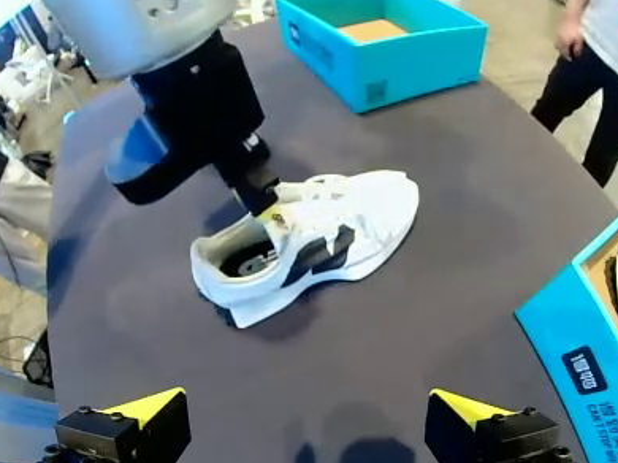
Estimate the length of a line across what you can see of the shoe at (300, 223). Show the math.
Actual size: about 12.2 cm
Edges: (284, 183), (325, 281)
Apparent size = sqrt((325 - 284)^2 + (281 - 183)^2) = 106 px
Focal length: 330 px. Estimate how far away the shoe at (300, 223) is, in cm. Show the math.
Distance = focal length * actual size / apparent size = 330 * 12.2 / 106 = 38.0 cm
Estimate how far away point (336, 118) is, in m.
0.537
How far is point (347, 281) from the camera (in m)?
0.408
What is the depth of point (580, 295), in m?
0.234
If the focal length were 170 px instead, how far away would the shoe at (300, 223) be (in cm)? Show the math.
Distance = focal length * actual size / apparent size = 170 * 12.2 / 106 = 19.6 cm
